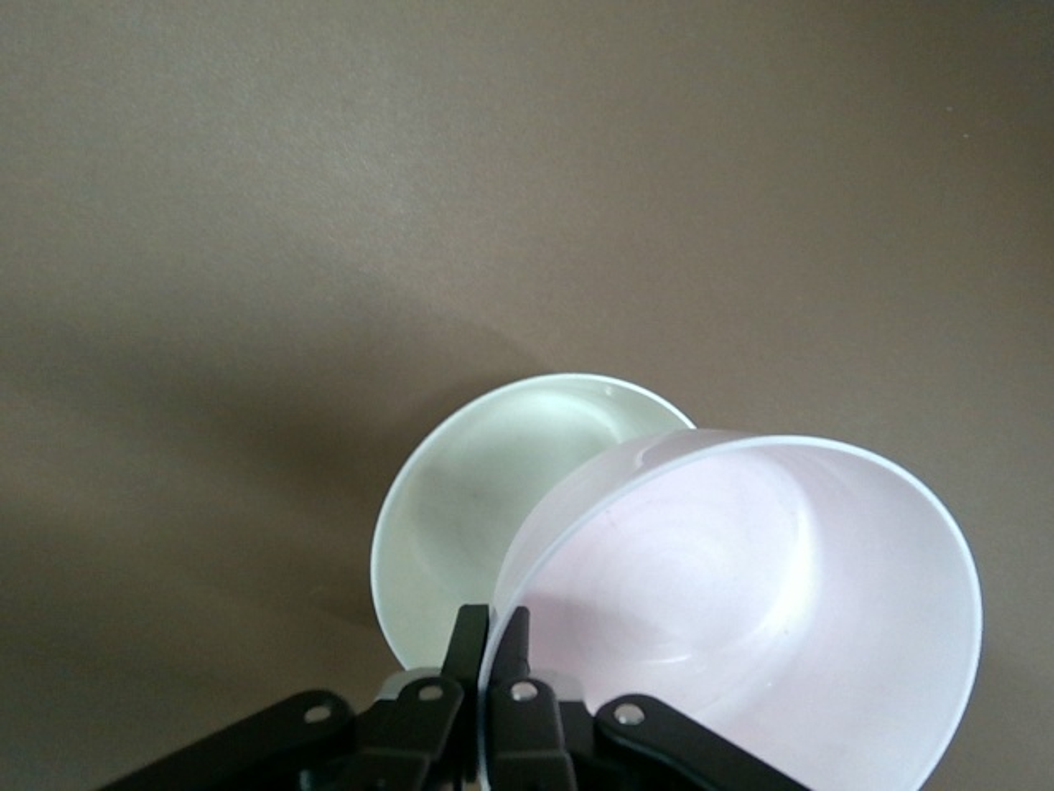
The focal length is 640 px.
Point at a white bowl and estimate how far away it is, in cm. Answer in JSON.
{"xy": [494, 493], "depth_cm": 22.7}
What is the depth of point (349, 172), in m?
0.21
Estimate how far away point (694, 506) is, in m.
0.17
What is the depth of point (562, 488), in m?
0.16
